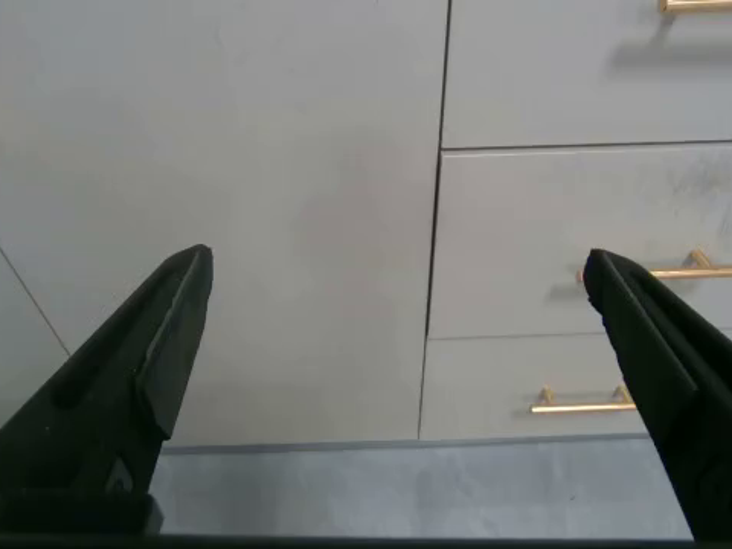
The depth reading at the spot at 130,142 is 15.8 inches.
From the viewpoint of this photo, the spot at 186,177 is 16.9 inches away.
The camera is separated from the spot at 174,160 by 16.4 inches.
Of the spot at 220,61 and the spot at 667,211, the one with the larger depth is the spot at 667,211.
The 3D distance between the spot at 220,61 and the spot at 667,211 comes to 16.0 inches.
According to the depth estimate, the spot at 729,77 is 14.7 inches from the camera.
